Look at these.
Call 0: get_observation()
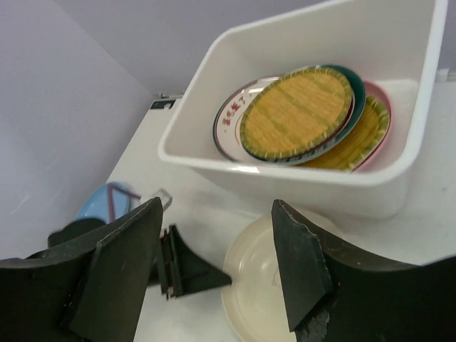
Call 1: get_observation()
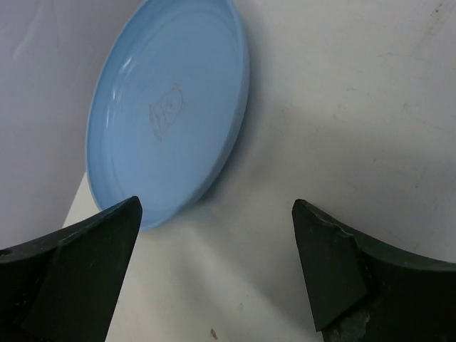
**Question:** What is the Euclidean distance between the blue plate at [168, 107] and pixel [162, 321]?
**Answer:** Around 166 millimetres

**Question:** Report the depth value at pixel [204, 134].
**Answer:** Around 198 millimetres

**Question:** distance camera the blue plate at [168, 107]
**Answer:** Around 228 millimetres

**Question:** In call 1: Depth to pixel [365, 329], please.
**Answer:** Around 74 millimetres

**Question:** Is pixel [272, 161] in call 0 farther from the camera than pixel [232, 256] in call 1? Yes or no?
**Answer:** Yes

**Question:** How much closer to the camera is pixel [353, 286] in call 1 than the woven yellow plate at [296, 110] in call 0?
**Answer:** 349 millimetres

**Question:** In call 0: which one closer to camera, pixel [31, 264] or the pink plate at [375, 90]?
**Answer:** Pixel [31, 264]

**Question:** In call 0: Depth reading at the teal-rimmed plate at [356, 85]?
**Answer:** Around 379 millimetres

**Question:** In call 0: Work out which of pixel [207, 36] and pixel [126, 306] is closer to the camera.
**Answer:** Pixel [126, 306]

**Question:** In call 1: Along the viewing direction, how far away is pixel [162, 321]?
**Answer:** Around 204 millimetres

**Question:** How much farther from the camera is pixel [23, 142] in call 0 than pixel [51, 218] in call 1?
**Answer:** 295 millimetres

